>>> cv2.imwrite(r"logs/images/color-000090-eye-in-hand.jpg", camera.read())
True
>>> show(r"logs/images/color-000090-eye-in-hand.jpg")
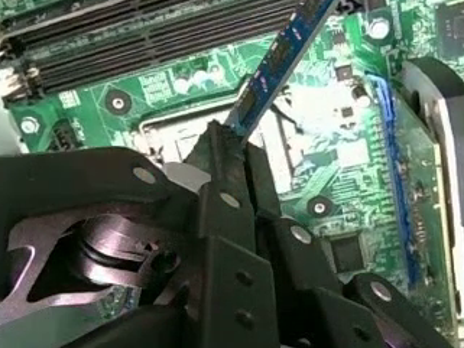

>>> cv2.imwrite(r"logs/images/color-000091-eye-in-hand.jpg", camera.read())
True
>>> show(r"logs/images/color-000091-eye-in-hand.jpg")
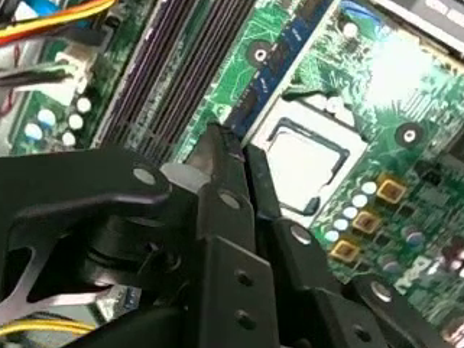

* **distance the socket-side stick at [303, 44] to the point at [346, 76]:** 0.08 m.
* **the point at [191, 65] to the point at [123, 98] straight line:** 0.03 m.
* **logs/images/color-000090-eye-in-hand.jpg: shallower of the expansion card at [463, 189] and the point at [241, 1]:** The expansion card at [463, 189].
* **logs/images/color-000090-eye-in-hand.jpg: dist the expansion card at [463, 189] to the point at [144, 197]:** 0.12 m.
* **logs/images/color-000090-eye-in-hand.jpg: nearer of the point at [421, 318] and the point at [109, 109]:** The point at [421, 318].
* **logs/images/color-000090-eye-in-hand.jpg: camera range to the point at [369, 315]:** 0.11 m.
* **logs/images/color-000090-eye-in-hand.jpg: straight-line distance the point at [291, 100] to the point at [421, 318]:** 0.15 m.
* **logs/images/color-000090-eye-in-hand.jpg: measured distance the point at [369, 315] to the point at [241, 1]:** 0.16 m.
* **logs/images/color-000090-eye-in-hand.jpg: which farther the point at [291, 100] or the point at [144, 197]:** The point at [291, 100].
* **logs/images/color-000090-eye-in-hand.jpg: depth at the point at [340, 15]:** 0.23 m.
